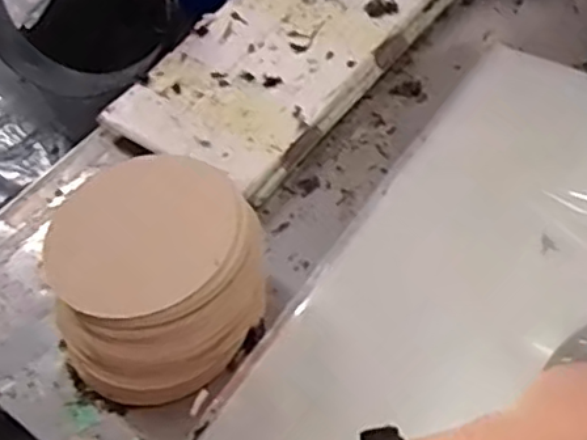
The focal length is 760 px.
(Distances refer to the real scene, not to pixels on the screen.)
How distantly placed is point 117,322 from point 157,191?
4.02 inches

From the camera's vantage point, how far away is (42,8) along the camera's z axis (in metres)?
0.888

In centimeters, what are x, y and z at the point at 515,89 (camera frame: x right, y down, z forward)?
(20.2, -11.9, 68.6)

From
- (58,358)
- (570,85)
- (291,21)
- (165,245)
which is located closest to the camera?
(165,245)

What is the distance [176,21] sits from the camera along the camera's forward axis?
0.840 m

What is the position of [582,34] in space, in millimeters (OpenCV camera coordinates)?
(287, -185, 745)

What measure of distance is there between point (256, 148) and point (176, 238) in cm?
16.2

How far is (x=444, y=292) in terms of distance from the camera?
0.565 metres

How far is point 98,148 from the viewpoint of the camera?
733 millimetres

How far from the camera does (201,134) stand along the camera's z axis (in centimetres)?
68.7

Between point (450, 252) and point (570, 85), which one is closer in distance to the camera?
point (450, 252)

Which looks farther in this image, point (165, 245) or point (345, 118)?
point (345, 118)

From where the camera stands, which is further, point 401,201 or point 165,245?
point 401,201

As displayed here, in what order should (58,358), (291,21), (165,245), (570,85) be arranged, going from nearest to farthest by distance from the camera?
(165,245)
(58,358)
(570,85)
(291,21)

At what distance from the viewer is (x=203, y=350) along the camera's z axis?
53.3 cm

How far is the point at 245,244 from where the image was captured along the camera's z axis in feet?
1.767

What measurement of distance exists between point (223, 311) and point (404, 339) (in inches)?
5.20

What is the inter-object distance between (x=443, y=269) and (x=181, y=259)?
19.7 centimetres

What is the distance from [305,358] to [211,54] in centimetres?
34.0

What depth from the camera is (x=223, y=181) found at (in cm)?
55.4

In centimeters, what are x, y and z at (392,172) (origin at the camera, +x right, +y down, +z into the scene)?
(8.5, -4.1, 65.6)

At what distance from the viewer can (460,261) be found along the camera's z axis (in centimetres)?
57.6

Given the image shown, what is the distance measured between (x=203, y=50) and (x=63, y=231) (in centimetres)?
27.6
